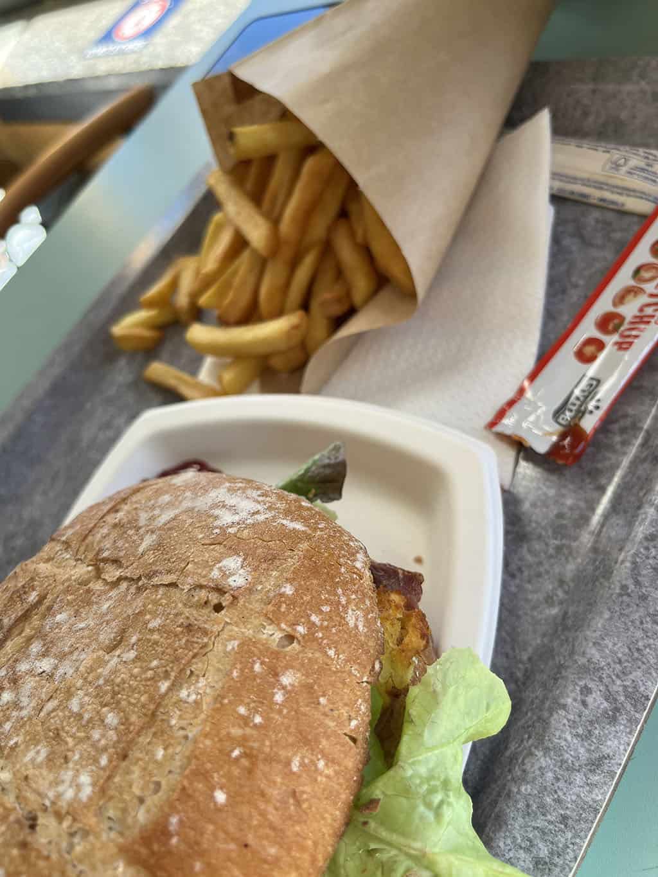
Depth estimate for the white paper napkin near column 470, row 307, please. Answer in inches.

I'd say 12.6 in.

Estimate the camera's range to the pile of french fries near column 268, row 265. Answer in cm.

The pile of french fries near column 268, row 265 sits about 32.6 cm away.

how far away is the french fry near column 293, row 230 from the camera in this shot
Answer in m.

The camera is 0.313 m from the french fry near column 293, row 230.

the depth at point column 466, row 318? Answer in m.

It's 0.319 m away.

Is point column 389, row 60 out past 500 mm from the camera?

No.

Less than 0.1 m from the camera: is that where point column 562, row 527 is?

No.

